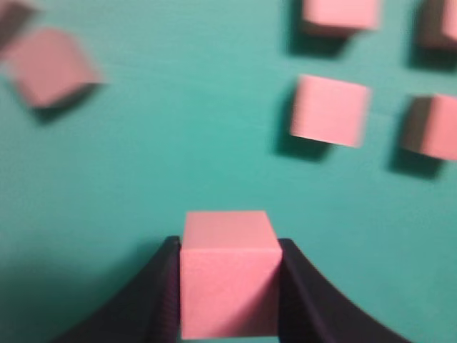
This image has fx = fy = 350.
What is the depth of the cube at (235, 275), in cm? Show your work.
Physical span: about 2.9 cm
Edges: (180, 275), (278, 275)
Apparent span = 278 - 180 = 98 px
Depth = focal length * physical span / apparent span = 350 * 2.9 / 98 = 10.4 cm
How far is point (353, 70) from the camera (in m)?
0.19
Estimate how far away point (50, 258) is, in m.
0.22
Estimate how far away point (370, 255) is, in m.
0.21
